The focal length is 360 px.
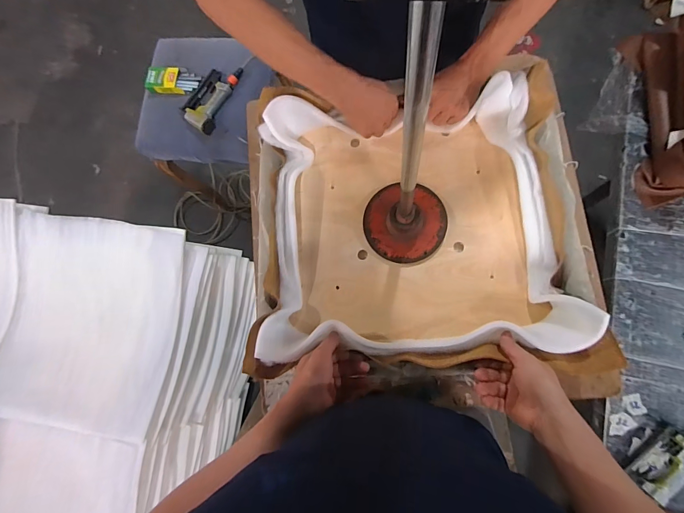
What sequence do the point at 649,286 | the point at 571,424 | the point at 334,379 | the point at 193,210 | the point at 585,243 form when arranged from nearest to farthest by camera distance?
1. the point at 571,424
2. the point at 334,379
3. the point at 585,243
4. the point at 649,286
5. the point at 193,210

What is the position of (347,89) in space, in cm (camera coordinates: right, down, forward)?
(0.8, -27.3, 59.2)

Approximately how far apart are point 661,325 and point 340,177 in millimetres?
853

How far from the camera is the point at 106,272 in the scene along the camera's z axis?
1.120 meters

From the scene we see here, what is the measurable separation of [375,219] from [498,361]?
0.304 meters

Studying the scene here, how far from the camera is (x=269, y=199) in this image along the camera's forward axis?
668mm

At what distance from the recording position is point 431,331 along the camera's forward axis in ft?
1.999

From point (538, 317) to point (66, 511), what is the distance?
4.109ft

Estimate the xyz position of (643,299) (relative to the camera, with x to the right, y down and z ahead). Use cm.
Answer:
(74.0, 10.5, 88.4)

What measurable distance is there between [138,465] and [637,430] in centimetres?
124.5

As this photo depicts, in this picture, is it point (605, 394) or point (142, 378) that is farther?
point (142, 378)

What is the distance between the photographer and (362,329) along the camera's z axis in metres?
0.636

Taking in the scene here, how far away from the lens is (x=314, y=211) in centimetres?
69.1

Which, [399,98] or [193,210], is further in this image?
[193,210]

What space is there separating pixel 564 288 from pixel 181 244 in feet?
3.227

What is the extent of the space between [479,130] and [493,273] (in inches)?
10.39

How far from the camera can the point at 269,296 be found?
647 mm

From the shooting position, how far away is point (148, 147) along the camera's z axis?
4.153 feet

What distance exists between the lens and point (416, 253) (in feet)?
2.090

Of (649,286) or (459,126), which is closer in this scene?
(459,126)

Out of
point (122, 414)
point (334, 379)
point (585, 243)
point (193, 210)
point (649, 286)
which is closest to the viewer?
point (334, 379)

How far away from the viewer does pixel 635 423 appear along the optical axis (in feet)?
2.734

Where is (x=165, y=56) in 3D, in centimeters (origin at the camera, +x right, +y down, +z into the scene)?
(-63.1, -71.6, 129.1)
